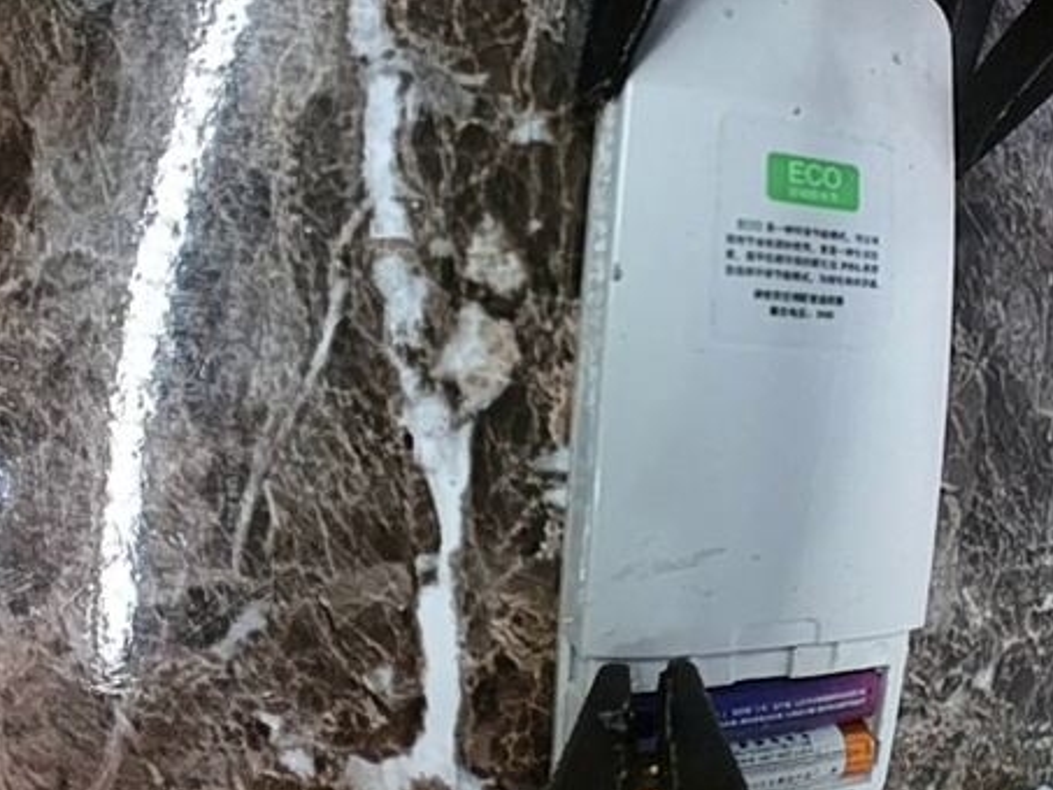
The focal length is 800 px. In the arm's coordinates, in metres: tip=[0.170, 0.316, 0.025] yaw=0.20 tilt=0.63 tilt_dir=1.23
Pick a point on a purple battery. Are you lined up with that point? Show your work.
Purple battery: at (768, 707)
Going straight down, the gripper lands at: (606, 649)
Gap right in the picture ≈ 0.018 m
Gap up in the picture ≈ -0.007 m
Picture right, in the arm's axes = (cos(yaw), sin(yaw)) = (cos(0.20), sin(0.20)) = (0.980, 0.199)
Picture up, in the arm's axes = (-sin(yaw), cos(yaw)) = (-0.199, 0.980)
Move = gap right × picture right + gap up × picture up = 0.018 × (0.980, 0.199) + (-0.007) × (-0.199, 0.980) = (0.019, -0.003) m
Goal = tip + move = (0.170, 0.316) + (0.019, -0.003) = (0.189, 0.313) m
Distance to move = √(0.019² + (-0.003)²) = 0.019 m
Lined up (within 0.02 m)? 0.019 < 0.02, so yes
